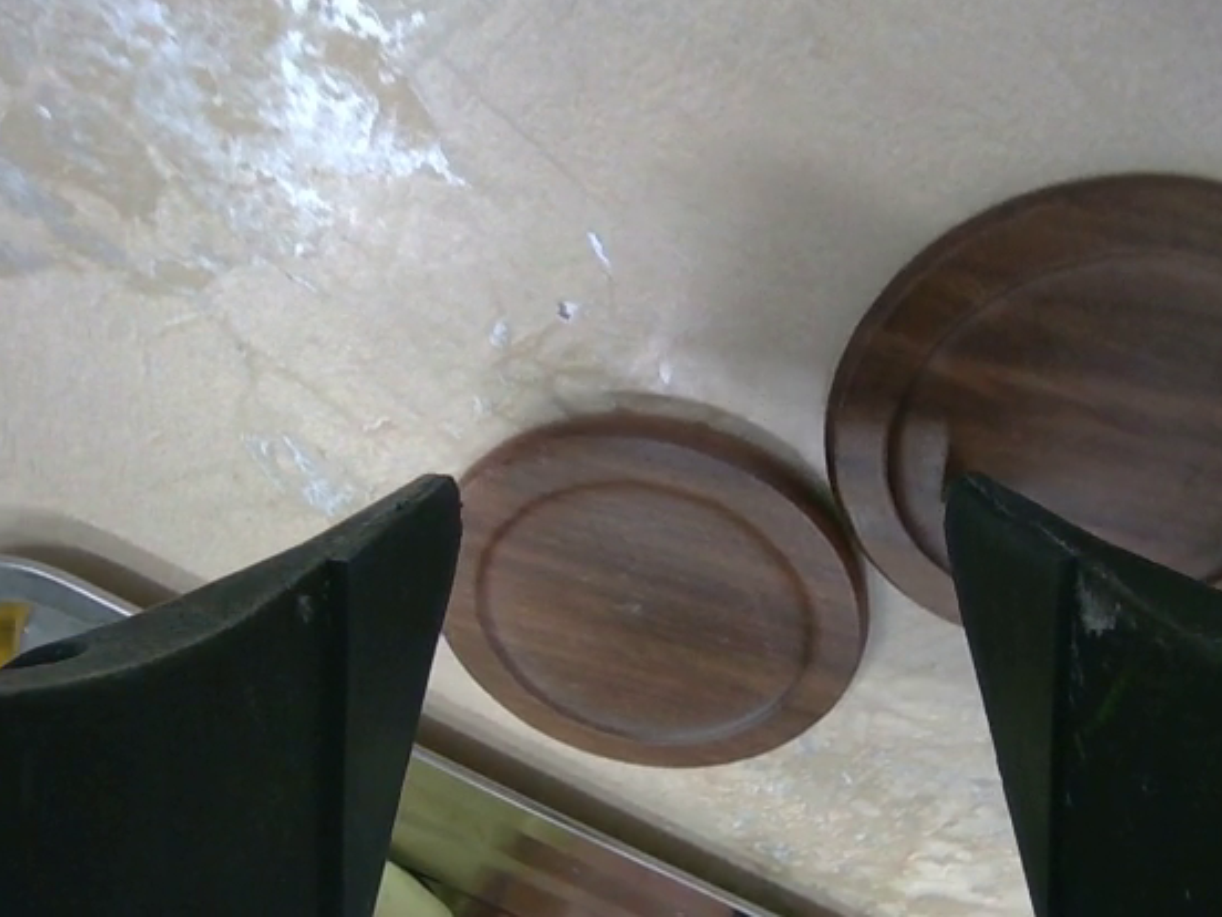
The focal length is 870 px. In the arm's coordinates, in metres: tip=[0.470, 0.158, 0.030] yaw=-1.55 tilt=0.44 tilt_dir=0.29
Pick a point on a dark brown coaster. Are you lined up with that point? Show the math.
Dark brown coaster: pixel (660, 590)
Spot straight below the gripper: (707, 463)
Offset right in the image ≈ -0.011 m
Offset up in the image ≈ -0.032 m
Image right, in the arm's axes = (cos(yaw), sin(yaw)) = (cos(-1.55), sin(-1.55)) = (0.021, -1.000)
Image up, in the arm's axes = (-sin(yaw), cos(yaw)) = (1.000, 0.021)
Move = offset right × image right + offset up × image up = -0.011 × (0.021, -1.000) + (-0.032) × (1.000, 0.021) = (-0.032, 0.010) m
Target = tip + move = (0.470, 0.158) + (-0.032, 0.010) = (0.438, 0.168) m
Length of the move = √((-0.032)² + 0.010²) = 0.034 m
Lined up (within 0.02 m)? 0.034 ≥ 0.02, so no
